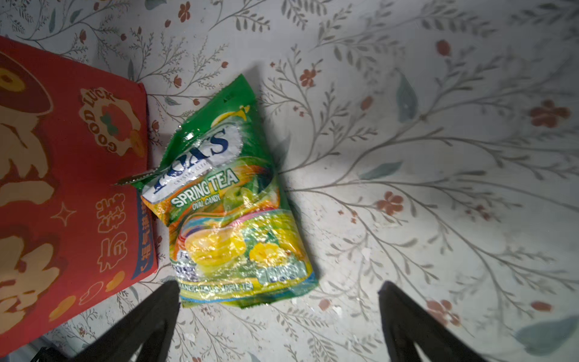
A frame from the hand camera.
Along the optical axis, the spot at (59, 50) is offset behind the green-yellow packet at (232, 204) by 12.2 centimetres.
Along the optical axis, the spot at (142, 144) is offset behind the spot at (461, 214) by 8.3 centimetres.
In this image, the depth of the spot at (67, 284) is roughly 14.8 centimetres.
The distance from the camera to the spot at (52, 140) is 13.6 centimetres.
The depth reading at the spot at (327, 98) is 15.3 centimetres.
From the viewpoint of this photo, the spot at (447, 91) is 12.6 centimetres away.
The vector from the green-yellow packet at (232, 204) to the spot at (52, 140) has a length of 12.5 centimetres.
